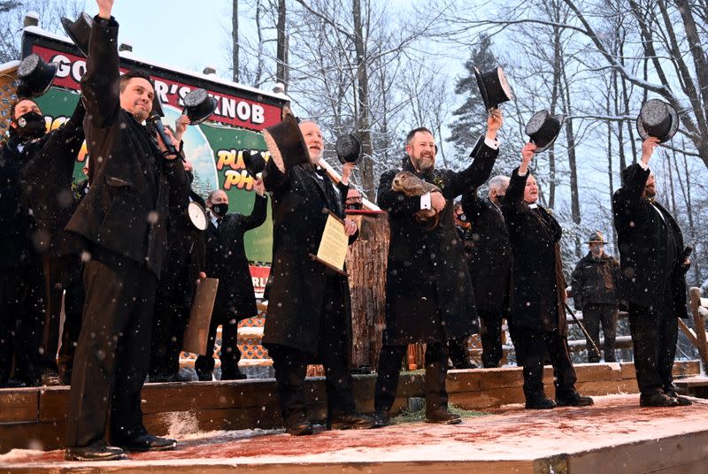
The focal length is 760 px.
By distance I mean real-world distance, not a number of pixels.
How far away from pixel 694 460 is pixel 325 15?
53.0 ft

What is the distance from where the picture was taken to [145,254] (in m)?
3.56

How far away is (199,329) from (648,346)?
3.30 metres

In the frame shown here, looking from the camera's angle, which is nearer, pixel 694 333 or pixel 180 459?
pixel 180 459

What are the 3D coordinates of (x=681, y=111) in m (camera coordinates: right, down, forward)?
(6.55, -2.50, 15.15)

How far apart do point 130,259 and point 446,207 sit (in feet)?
7.41

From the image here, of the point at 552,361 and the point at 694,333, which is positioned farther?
the point at 694,333

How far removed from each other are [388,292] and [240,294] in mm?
1980

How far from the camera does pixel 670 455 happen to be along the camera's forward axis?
11.5ft

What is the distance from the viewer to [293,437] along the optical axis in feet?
13.6

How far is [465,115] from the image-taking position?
3253 centimetres

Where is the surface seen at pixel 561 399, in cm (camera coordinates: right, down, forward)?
(167, 131, 609)

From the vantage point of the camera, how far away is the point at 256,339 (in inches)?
413

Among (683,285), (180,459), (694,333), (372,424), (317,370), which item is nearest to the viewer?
(180,459)

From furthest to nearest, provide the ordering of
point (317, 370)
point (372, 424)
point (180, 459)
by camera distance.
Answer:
1. point (317, 370)
2. point (372, 424)
3. point (180, 459)

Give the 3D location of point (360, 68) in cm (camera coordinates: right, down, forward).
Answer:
(16, -400, 1797)

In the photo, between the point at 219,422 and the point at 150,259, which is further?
the point at 219,422

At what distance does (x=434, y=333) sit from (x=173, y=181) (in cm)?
182

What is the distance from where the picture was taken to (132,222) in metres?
3.54

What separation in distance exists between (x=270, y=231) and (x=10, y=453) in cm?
789

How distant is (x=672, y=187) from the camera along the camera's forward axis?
35688 millimetres

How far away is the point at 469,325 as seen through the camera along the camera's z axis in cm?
476

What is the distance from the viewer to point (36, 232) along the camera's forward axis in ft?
16.2
